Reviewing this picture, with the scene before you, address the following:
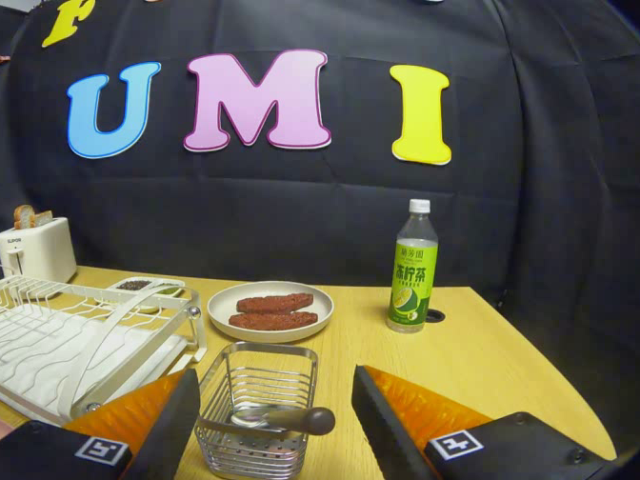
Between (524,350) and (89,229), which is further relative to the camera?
(89,229)

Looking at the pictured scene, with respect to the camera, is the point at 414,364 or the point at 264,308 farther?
the point at 264,308

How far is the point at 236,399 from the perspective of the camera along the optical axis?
22.9 centimetres

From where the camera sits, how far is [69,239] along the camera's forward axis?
578 millimetres

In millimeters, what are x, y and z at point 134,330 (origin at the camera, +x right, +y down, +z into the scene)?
(-265, 153, 378)

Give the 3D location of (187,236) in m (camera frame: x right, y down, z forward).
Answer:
(-0.321, -0.011, 0.709)

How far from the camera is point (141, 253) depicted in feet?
2.332

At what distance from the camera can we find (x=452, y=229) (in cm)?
74.6

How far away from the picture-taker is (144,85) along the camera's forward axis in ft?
2.063

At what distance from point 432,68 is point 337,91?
287 millimetres

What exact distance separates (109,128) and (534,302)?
1270 mm

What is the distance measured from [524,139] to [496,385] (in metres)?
0.789

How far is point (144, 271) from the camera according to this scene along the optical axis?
721 millimetres

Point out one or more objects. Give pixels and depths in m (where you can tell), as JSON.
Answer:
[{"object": "white wire dish rack", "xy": [55, 336]}, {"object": "small wire basket", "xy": [254, 467]}, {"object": "white toaster", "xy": [36, 245], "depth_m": 0.418}, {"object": "green drink bottle", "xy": [412, 270], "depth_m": 0.413}, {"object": "white divided dish", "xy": [141, 286]}]

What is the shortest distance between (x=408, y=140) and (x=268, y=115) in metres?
0.338

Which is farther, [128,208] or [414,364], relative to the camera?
[128,208]

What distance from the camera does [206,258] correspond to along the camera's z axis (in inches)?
28.38

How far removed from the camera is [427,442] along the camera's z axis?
0.074 meters
